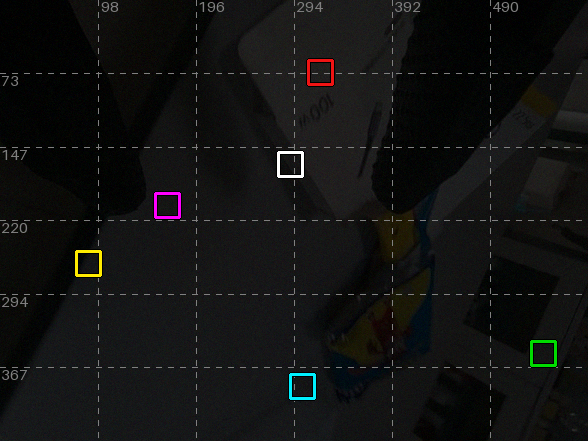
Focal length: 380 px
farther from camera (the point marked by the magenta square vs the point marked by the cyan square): the point marked by the cyan square
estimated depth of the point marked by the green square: 96.2 centimeters
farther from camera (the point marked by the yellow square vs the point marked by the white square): the point marked by the white square
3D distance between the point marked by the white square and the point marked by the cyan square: 18.7 centimeters
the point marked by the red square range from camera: 15.1 centimeters
